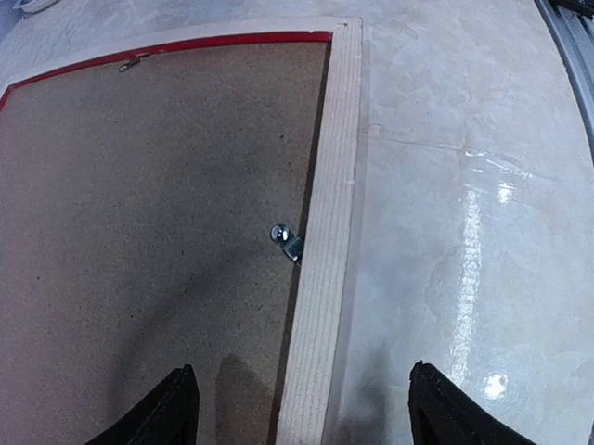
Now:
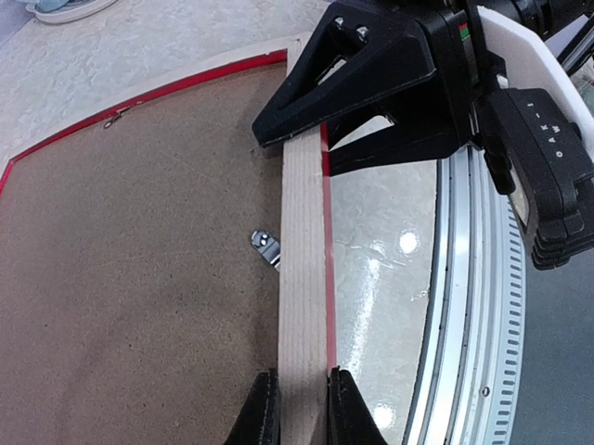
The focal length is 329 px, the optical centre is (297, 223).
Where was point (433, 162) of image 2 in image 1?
[545, 30]
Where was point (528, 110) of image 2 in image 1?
moved
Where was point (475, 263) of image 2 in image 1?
out of view
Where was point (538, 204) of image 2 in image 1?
out of view
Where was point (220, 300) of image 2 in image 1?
moved
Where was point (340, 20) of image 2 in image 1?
out of view
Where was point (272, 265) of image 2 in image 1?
moved
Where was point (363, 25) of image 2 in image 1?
out of view
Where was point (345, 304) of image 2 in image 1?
[478, 261]
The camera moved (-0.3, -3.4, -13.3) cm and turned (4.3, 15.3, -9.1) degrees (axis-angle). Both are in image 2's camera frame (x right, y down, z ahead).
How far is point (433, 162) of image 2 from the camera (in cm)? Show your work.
Same point in image 1: (545, 30)
Lens distortion: too large to triangulate
Estimated depth ≈ 35.7 cm
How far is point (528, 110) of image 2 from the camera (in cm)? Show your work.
Same point in image 1: it moved, so can't triangulate
Estimated depth ≈ 7.7 cm
